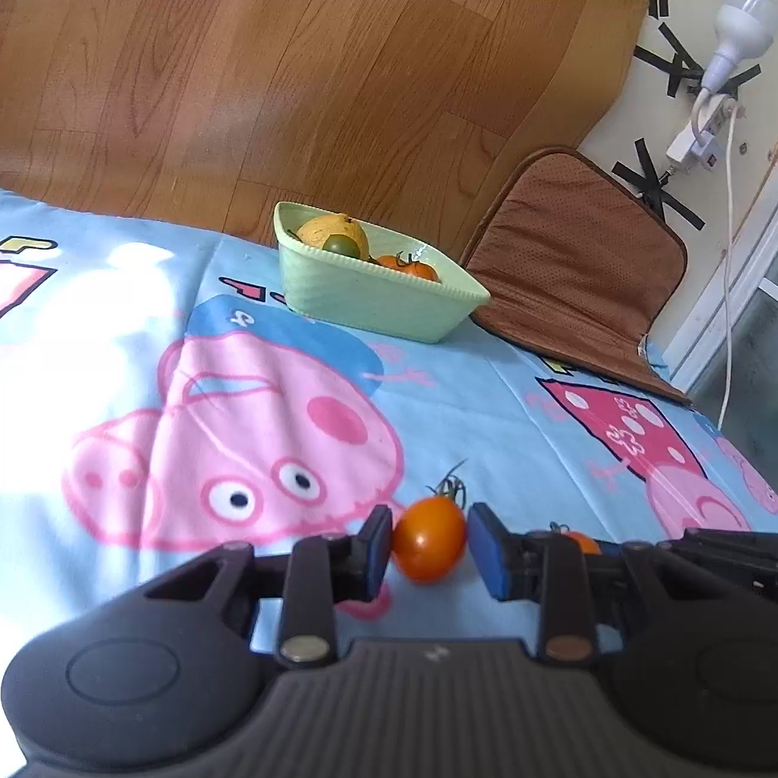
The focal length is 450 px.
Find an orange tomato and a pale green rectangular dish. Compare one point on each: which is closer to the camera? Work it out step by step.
Orange tomato: pixel (430, 530), depth ≈ 14.9 cm
Pale green rectangular dish: pixel (330, 287), depth ≈ 28.9 cm
Compare the depths: 14.9 < 28.9
Closer to the camera: orange tomato
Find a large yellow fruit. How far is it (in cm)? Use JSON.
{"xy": [324, 222], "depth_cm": 33.0}
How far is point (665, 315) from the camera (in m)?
0.723
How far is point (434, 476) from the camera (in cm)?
22.3
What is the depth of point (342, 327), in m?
0.314
